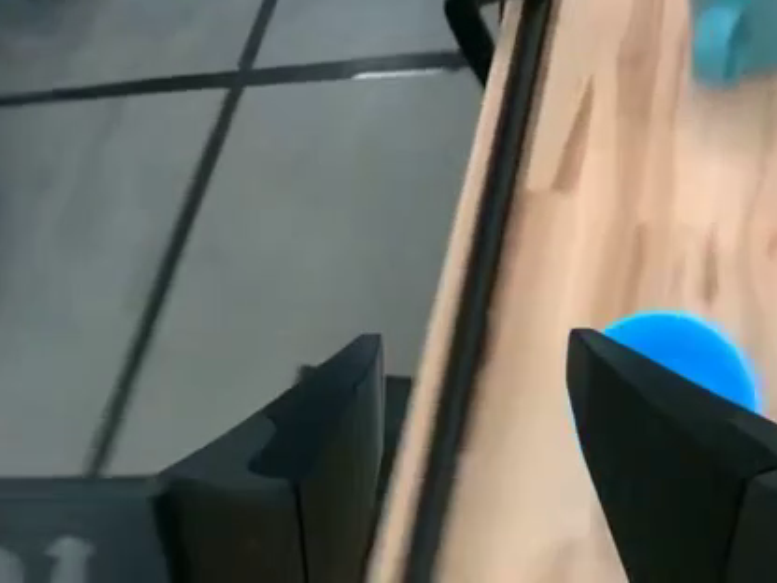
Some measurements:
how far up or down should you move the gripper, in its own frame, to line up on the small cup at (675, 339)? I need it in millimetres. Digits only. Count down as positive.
+96

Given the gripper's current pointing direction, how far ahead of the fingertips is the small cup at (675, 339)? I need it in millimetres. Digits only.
187

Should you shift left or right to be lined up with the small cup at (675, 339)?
right

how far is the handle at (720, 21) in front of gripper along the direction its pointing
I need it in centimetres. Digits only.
30.9

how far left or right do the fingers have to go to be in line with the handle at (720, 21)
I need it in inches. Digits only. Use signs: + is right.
+7.1

